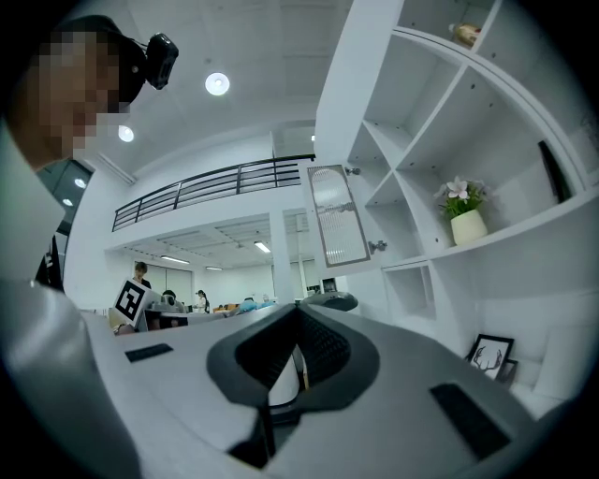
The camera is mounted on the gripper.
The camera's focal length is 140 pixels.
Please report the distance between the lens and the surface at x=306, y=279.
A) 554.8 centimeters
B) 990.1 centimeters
A) 554.8 centimeters

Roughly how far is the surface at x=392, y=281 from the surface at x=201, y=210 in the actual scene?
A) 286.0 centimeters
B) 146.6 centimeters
A) 286.0 centimeters

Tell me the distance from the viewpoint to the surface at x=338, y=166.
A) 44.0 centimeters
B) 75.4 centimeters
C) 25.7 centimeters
B) 75.4 centimeters

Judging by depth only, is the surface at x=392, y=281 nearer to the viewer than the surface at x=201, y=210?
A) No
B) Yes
B) Yes

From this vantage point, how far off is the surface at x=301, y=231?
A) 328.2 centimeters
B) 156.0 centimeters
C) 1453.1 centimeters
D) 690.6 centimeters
A) 328.2 centimeters

